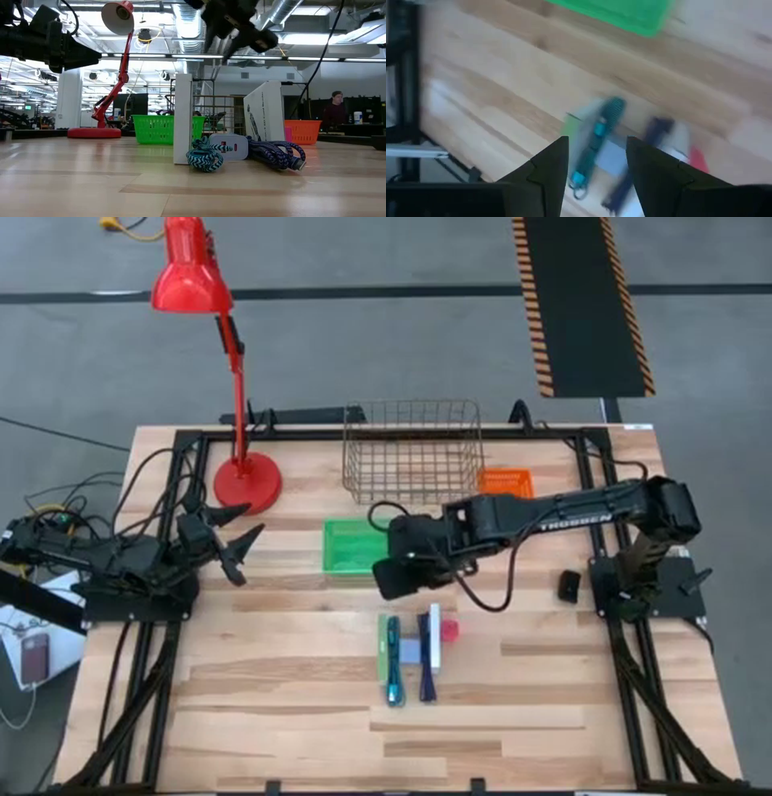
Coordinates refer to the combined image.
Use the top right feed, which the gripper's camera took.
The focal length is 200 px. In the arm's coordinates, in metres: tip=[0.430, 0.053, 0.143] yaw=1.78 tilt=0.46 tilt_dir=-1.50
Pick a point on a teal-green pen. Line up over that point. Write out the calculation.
Teal-green pen: pixel (598, 136)
Where the gripper would land: (642, 92)
Offset right in the image: about -0.050 m
Offset up in the image: about -0.061 m
Image right, in the arm's axes = (cos(yaw), sin(yaw)) = (cos(1.78), sin(1.78)) = (-0.208, 0.978)
Image up, in the arm's axes = (-sin(yaw), cos(yaw)) = (-0.978, -0.208)
Move = offset right * image right + offset up * image up = -0.050 * (-0.208, 0.978) + (-0.061) * (-0.978, -0.208) = (0.070, -0.036) m
New position = tip + move = (0.430, 0.053) + (0.070, -0.036) = (0.500, 0.017) m
Length of the move = sqrt(0.070^2 + (-0.036)^2) = 0.079 m
Already lined up (within 0.02 m)? 0.079 >= 0.02, so no
